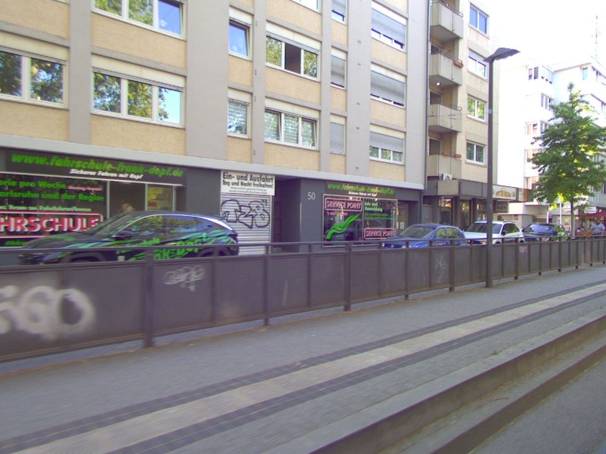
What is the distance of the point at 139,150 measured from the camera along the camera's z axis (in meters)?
12.7

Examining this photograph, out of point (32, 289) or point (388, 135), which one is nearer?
point (32, 289)

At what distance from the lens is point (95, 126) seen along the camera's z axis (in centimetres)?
1199

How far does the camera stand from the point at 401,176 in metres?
21.7

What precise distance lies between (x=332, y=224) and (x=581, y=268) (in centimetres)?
933

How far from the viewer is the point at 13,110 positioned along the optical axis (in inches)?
421

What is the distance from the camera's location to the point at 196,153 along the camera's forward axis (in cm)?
1401

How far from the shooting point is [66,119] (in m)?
11.5

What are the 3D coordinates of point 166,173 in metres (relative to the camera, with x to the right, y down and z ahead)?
(-4.36, -1.65, 13.43)

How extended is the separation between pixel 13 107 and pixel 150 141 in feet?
11.8

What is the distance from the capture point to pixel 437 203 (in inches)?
941

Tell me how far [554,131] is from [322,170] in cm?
1790

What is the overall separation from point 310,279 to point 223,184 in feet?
33.3

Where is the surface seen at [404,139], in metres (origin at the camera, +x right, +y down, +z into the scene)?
(5.20, -4.33, 21.83)

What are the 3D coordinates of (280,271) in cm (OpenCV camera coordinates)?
(-27, 52, 515)

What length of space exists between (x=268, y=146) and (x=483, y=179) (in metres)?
17.0

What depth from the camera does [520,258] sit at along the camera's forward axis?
977 cm

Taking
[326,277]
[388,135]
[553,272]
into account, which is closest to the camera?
[326,277]

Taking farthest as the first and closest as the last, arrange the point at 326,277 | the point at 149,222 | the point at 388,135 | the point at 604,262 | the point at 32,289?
the point at 388,135 > the point at 604,262 > the point at 149,222 > the point at 326,277 > the point at 32,289

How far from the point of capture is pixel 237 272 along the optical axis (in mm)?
4739

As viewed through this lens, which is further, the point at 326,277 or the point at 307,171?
the point at 307,171

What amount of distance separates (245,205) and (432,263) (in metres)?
9.41

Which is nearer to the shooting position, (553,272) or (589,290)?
(589,290)
